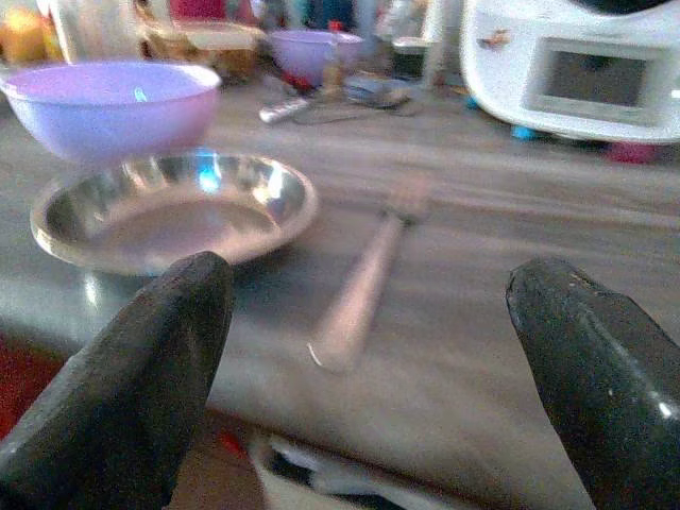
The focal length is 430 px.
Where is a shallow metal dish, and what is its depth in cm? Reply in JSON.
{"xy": [140, 215], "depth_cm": 23.2}
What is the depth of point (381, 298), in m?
0.19
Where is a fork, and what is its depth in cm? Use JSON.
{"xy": [336, 347], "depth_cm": 16.5}
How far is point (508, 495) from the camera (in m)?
0.12
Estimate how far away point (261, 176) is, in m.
0.25
